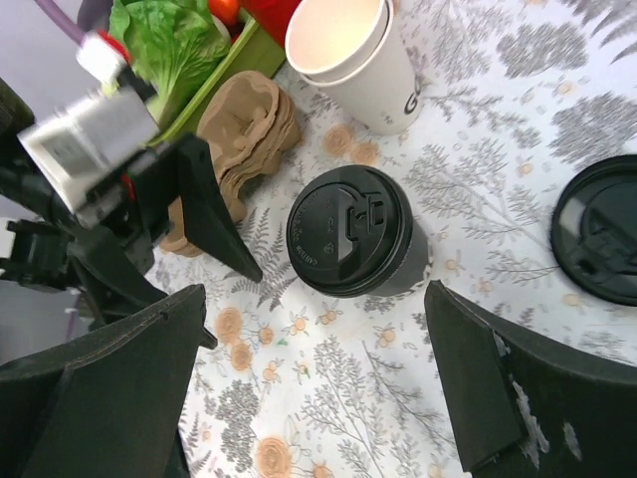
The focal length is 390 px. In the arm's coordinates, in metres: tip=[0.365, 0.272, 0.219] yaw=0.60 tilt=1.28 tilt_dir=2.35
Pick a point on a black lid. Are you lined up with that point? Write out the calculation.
Black lid: at (593, 228)
Spot straight below the gripper: (447, 343)
Offset right in the image ~ 0.108 m
Offset up in the image ~ 0.063 m
Image right, in the arm's axes = (cos(yaw), sin(yaw)) = (cos(0.60), sin(0.60)) = (0.825, 0.565)
Image up, in the arm's axes = (-sin(yaw), cos(yaw)) = (-0.565, 0.825)
Move = offset right * image right + offset up * image up = 0.108 * (0.825, 0.565) + 0.063 * (-0.565, 0.825) = (0.054, 0.113) m
Target = tip + move = (0.365, 0.272) + (0.054, 0.113) = (0.419, 0.385) m
Length of the move = sqrt(0.054**2 + 0.113**2) = 0.125 m
Lined up (within 0.02 m)? 0.125 >= 0.02, so no
